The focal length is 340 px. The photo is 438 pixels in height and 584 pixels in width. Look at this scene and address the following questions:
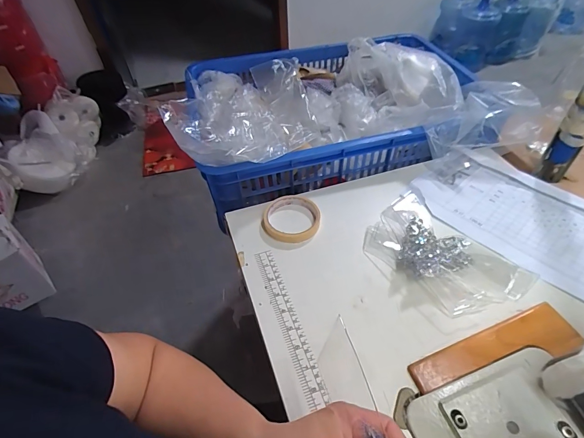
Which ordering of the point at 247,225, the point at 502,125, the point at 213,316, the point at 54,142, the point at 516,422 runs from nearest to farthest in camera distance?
the point at 516,422, the point at 247,225, the point at 502,125, the point at 213,316, the point at 54,142

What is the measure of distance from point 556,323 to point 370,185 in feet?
1.063

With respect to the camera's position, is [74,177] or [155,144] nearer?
[74,177]

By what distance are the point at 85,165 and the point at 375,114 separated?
155.0 cm

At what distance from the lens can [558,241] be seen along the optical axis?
510mm

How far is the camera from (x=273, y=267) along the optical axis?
0.496m

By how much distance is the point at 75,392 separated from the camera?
0.234 metres

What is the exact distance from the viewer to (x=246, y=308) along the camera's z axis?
111.1cm

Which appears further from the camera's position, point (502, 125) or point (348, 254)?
point (502, 125)

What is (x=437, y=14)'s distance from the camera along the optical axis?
240.3 cm

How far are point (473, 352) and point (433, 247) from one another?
0.441 feet

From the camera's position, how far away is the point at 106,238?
1547 mm

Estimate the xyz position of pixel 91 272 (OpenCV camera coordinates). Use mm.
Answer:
(-835, 225, 1435)

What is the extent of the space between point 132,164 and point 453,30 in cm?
224.2

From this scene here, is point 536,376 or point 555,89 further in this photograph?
point 555,89

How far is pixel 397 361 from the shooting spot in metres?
0.405

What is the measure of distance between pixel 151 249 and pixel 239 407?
51.24 inches

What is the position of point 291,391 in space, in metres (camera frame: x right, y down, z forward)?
(-0.001, 0.192, 0.383)

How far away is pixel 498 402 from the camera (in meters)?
0.350

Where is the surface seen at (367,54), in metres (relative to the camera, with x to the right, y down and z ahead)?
(0.174, -0.378, 0.791)

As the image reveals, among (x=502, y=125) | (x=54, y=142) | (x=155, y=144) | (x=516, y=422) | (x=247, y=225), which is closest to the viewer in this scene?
(x=516, y=422)

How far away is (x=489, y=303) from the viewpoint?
0.450 meters

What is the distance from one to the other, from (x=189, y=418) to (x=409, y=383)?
0.777 feet
